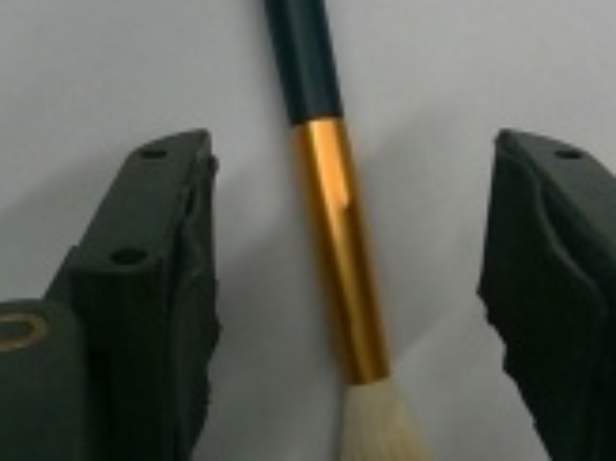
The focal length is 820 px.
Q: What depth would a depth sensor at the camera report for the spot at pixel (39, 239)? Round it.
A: 0.11 meters
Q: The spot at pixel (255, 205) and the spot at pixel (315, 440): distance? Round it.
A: 0.03 meters
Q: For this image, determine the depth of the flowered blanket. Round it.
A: There isn't a flowered blanket in this view.
